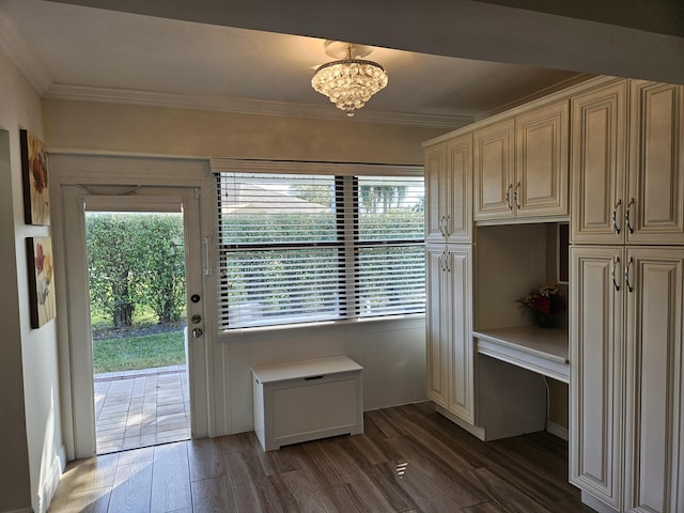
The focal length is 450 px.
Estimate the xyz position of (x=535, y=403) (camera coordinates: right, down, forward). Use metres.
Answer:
(1.49, 1.13, 3.46)

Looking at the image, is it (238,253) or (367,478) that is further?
(238,253)

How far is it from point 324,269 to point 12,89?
7.75ft

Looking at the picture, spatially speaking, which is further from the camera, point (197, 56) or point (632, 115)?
point (197, 56)

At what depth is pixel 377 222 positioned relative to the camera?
13.0ft

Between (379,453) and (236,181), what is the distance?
2.28 metres

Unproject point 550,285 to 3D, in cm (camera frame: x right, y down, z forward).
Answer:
(156, 22, 335)

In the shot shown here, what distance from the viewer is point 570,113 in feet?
7.93

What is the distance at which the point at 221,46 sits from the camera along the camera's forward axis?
7.95ft

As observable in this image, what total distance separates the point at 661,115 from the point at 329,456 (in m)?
2.78

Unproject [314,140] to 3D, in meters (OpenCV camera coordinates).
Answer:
(-0.22, -0.95, 3.66)

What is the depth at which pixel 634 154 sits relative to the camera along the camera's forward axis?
208 centimetres

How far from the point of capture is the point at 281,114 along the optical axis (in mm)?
3543

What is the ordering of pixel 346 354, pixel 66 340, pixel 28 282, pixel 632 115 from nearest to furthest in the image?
pixel 632 115
pixel 28 282
pixel 66 340
pixel 346 354

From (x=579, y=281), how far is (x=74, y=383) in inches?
132

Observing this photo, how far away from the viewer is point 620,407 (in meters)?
2.21

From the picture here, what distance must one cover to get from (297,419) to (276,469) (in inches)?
16.0

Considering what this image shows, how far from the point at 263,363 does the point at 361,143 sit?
200 centimetres

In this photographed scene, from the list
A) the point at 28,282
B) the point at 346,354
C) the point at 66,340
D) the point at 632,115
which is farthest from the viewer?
the point at 346,354

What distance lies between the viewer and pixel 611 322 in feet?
7.30

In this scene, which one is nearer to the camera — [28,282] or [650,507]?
[650,507]

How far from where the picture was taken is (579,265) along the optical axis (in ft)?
7.82

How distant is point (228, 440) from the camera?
3445mm
